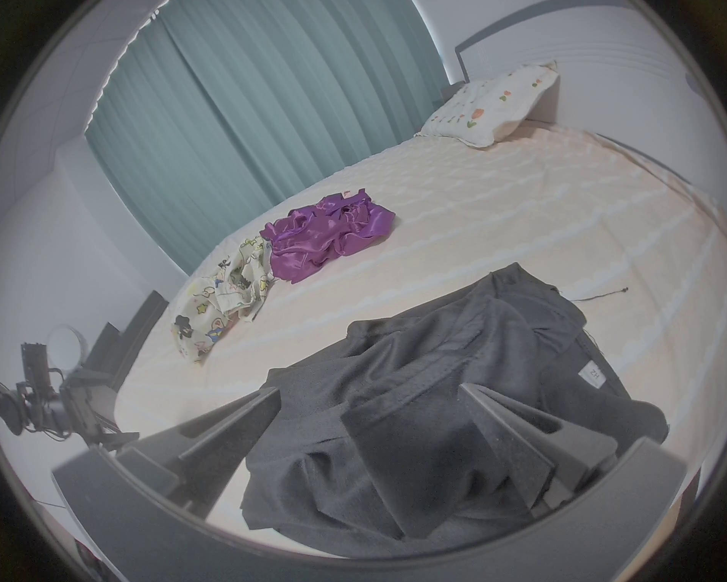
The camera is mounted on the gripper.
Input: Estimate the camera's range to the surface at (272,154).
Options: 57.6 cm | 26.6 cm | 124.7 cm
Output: 124.7 cm
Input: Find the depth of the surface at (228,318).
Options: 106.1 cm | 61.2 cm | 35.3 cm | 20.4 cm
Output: 35.3 cm
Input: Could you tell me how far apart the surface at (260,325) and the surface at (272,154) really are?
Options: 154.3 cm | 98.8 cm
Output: 154.3 cm
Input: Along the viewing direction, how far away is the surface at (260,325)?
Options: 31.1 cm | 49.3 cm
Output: 31.1 cm
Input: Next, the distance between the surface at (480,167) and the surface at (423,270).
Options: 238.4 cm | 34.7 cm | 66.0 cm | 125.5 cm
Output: 34.7 cm
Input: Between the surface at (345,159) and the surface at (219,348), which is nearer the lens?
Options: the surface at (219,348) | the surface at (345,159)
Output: the surface at (219,348)
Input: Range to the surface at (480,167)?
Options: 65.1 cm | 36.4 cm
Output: 36.4 cm
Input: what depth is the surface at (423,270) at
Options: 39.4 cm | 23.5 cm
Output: 23.5 cm
